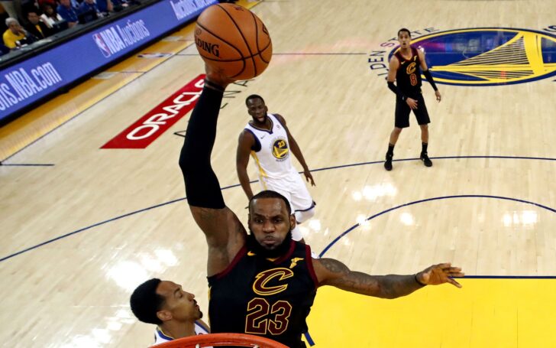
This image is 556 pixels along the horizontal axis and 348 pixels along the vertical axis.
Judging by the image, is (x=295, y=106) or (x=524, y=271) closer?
(x=524, y=271)

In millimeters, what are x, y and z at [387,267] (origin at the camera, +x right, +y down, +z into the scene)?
(1080, 918, 5648)

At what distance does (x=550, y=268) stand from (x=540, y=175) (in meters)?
1.96

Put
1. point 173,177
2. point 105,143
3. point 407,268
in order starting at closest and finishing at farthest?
point 407,268 → point 173,177 → point 105,143

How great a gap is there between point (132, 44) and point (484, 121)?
29.3ft

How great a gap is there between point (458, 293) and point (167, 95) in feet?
25.5

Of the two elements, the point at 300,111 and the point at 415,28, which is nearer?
the point at 300,111

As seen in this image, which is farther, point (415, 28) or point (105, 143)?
point (415, 28)

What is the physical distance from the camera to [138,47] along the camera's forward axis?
46.9 feet

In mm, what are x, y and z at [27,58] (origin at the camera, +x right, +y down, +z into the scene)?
(-4819, -2222, 11047)

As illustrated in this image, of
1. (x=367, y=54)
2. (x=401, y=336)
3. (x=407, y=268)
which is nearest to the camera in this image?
(x=401, y=336)

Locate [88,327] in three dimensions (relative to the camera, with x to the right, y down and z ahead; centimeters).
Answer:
(-179, 145, 540)

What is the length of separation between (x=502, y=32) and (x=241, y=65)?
11.8 meters

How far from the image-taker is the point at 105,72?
518 inches

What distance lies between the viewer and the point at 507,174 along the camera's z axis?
7098mm

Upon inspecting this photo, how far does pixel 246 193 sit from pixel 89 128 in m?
5.66

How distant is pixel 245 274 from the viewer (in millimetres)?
2561

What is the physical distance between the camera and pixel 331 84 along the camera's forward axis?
36.0ft

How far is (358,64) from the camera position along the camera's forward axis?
11898mm

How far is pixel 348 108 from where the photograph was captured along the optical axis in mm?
9742

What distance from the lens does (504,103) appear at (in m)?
9.27

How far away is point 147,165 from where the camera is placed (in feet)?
28.1

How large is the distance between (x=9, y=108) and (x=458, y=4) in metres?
11.8
